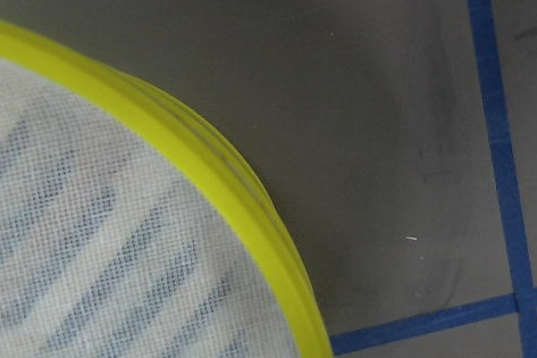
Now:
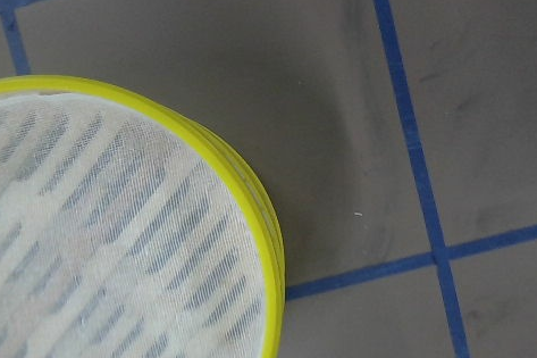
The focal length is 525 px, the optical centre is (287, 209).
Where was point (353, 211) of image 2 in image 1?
[404, 235]
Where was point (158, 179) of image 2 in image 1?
[104, 209]
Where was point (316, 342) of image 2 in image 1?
out of view
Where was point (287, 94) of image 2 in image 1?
[314, 54]
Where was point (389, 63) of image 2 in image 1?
[472, 10]
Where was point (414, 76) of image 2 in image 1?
[508, 33]
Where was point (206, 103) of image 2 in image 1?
[184, 65]
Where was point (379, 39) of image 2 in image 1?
out of view
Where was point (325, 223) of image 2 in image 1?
[363, 252]
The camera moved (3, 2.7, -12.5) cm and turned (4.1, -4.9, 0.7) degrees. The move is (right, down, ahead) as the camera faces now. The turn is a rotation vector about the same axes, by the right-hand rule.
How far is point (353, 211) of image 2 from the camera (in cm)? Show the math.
Match in image 1: (404, 235)
Lens distortion: small
Without the rotation = (404, 235) rotated by (-4.1, 4.9, -0.7) degrees = (454, 272)
Parallax in x = 454 - 353 = 101 px
Pixels from centre = 454 - 287 = 167 px
Depth = (focal length * move right - pixels from centre * move ahead) / parallax = (525 * 3 - 167 * (-12.5)) / 101 = (1575 - (-2087.5)) / 101 = 3662.5 / 101 = 36.3 cm
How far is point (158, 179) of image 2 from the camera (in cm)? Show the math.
Match in image 1: (104, 209)
Lens distortion: small
Without the rotation = (104, 209) rotated by (-4.1, 4.9, -0.7) degrees = (153, 248)
Parallax in y = 248 - 179 = 69 px
Pixels from centre = 248 - 209 = 39 px
Depth = (focal length * move down - pixels from centre * move ahead) / parallax = (525 * 2.7 - 39 * (-12.5)) / 69 = (1417.5 - (-487.5)) / 69 = 1905 / 69 = 27.6 cm
